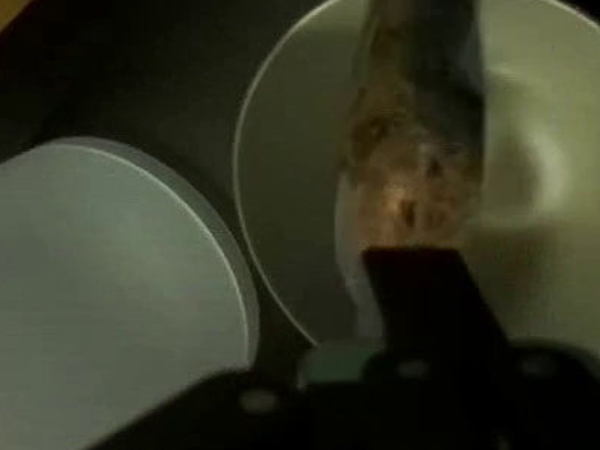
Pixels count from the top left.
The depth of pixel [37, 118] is fifty-four centimetres.
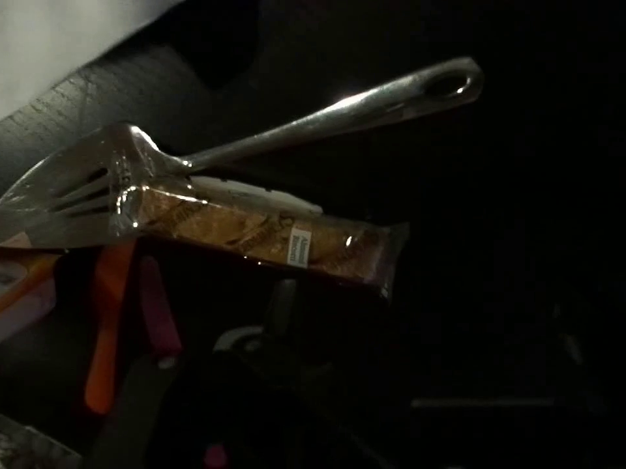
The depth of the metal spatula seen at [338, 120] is twenty-two centimetres.
